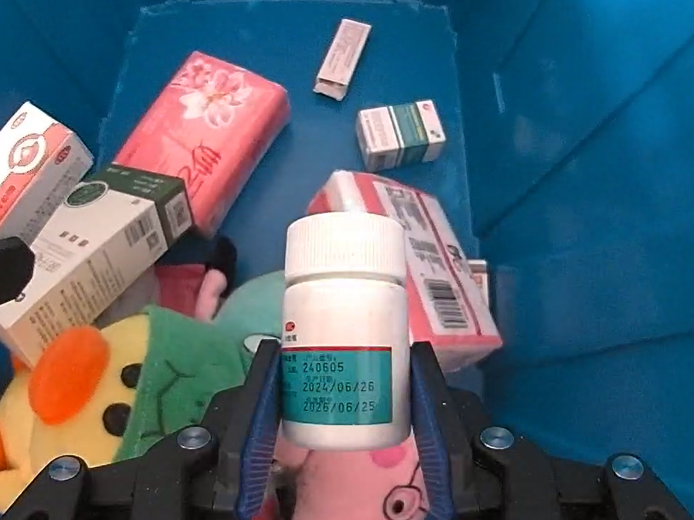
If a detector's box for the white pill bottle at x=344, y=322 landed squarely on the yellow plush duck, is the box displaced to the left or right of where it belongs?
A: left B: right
A: left
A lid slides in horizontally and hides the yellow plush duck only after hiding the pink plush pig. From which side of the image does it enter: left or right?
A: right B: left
A: right
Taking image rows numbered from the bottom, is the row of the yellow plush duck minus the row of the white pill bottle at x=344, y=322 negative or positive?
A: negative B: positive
A: negative
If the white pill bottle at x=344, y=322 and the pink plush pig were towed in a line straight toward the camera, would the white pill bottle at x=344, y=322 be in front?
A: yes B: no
A: yes
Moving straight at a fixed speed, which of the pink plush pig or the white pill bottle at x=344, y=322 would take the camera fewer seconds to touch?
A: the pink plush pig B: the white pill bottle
B: the white pill bottle
